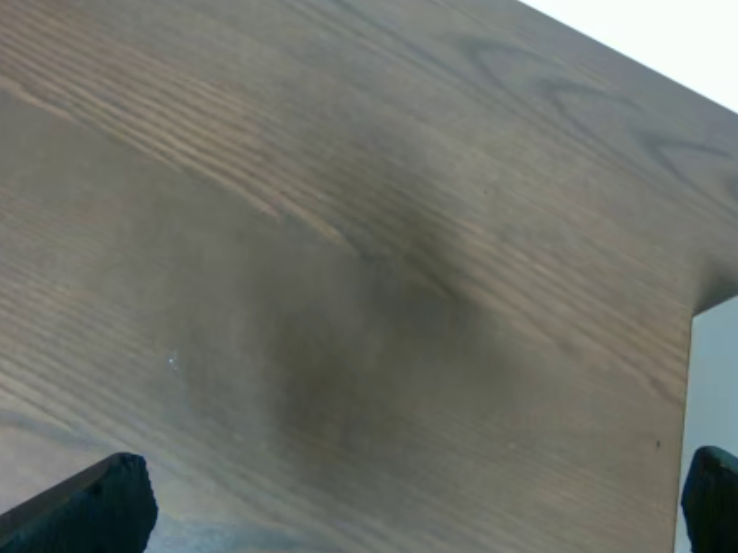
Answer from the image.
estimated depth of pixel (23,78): 16 inches
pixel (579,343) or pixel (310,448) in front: pixel (310,448)
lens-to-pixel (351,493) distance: 13 inches
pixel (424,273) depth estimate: 16 inches
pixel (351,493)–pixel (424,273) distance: 6 inches
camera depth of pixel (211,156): 16 inches
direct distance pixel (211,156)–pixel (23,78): 6 inches
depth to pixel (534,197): 18 inches
